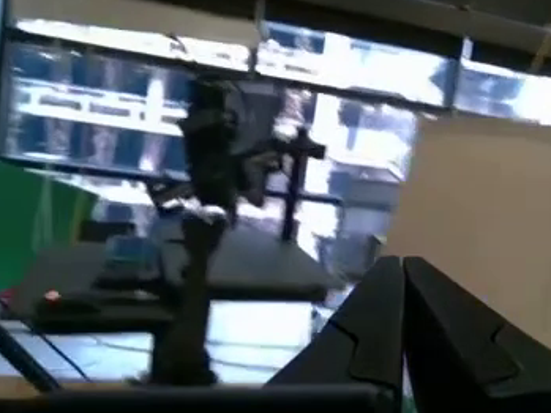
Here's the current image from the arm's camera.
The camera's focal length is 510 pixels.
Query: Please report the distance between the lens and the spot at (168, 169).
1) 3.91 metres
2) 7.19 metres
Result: 1)
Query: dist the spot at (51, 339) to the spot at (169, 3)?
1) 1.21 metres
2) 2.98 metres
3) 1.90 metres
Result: 2)
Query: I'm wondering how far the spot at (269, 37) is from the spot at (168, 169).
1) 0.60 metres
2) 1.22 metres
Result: 2)
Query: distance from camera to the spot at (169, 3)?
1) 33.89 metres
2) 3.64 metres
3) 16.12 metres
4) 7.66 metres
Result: 2)
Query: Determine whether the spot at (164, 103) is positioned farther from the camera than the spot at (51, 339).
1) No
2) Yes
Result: 2)
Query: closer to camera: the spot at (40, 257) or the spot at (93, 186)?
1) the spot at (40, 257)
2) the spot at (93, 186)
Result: 1)
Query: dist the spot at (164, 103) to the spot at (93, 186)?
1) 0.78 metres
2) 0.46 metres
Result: 1)
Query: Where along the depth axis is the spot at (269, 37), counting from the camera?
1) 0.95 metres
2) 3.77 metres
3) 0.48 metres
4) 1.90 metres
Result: 2)
